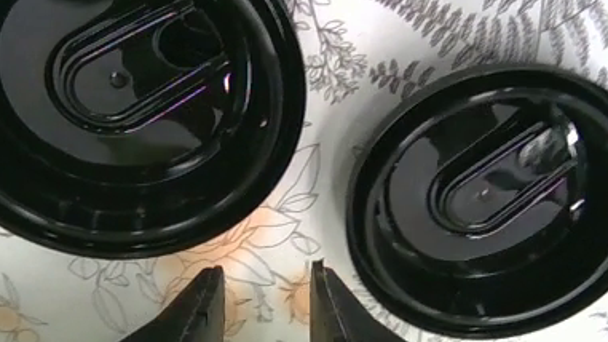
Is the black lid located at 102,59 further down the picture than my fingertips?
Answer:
No.
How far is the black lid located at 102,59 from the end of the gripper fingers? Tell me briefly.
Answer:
6.7 cm away.
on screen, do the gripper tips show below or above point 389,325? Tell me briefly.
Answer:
In the camera image, the gripper tips are above point 389,325.
